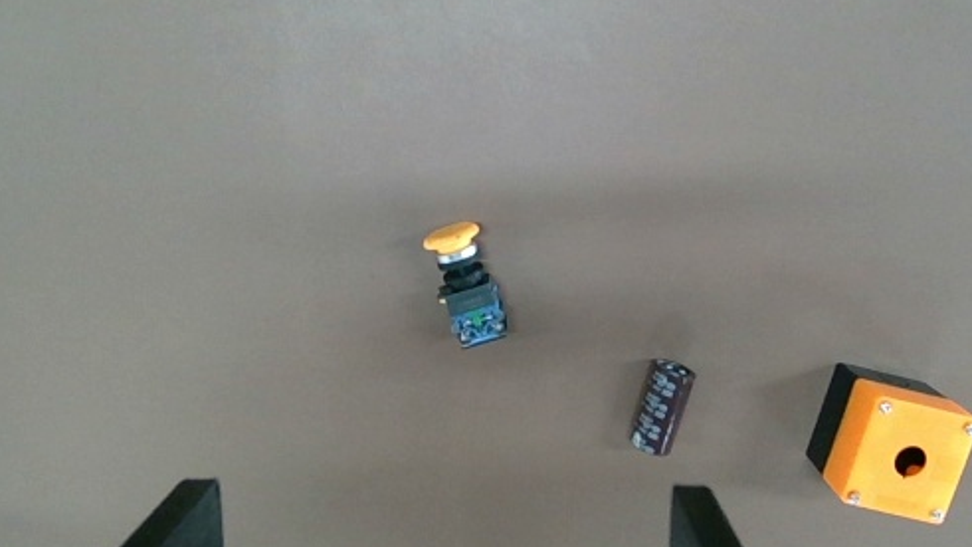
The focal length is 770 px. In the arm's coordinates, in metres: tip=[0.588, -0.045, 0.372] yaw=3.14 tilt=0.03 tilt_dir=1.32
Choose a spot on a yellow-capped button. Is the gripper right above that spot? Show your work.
Yellow-capped button: at (456, 236)
Where the gripper would land: (487, 232)
Offset right in the image ≈ -0.020 m
Offset up in the image ≈ 0.002 m
Image right, in the arm's axes = (cos(yaw), sin(yaw)) = (cos(3.14), sin(3.14)) = (-1.000, 0.002)
Image up, in the arm's axes = (-sin(yaw), cos(yaw)) = (-0.002, -1.000)
Move = offset right × image right + offset up × image up = -0.020 × (-1.000, 0.002) + 0.002 × (-0.002, -1.000) = (0.020, -0.002) m
Goal = tip + move = (0.588, -0.045) + (0.020, -0.002) = (0.608, -0.047) m
Length of the move = √(0.020² + (-0.002)²) = 0.02010 m
Lined up (within 0.02 m)? 0.02010 ≥ 0.02, so no
